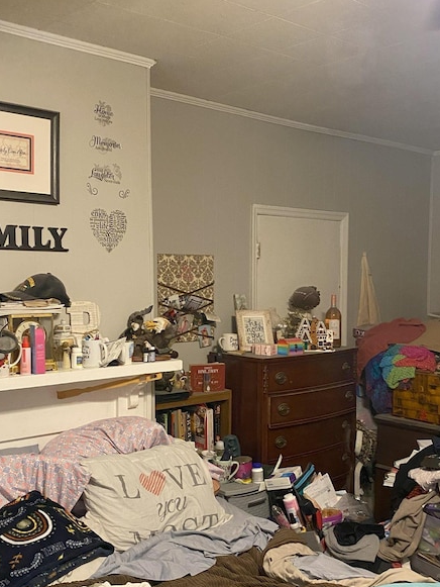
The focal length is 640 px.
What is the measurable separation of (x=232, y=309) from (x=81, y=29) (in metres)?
1.97

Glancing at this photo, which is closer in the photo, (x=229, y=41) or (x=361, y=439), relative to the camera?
(x=229, y=41)

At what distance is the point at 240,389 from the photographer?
12.7ft

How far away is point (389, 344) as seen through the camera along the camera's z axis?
458cm

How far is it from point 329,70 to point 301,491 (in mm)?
2177

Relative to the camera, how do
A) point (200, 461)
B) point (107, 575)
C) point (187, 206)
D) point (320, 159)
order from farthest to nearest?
1. point (320, 159)
2. point (187, 206)
3. point (200, 461)
4. point (107, 575)

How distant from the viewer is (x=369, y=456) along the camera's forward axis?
15.1 ft

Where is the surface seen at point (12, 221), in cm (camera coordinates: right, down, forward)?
(-88, -30, 271)

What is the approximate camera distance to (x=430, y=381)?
4.26 meters

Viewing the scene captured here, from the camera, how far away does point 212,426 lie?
3.67 metres

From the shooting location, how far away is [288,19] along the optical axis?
2.62 m

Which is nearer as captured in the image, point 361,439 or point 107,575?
point 107,575

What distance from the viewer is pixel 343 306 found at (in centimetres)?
486

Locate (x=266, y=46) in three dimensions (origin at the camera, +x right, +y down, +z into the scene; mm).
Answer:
(208, -1096, 2945)

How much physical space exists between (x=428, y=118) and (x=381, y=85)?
917mm

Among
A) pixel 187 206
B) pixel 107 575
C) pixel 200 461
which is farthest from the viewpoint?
pixel 187 206

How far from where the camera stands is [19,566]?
6.70 ft

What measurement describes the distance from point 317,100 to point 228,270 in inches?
44.9

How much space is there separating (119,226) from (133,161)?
1.08ft

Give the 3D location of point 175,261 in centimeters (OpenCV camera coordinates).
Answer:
(-27, -19, 383)

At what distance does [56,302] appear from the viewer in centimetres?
271

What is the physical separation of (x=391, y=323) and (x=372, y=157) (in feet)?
4.28

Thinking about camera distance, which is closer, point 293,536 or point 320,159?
point 293,536
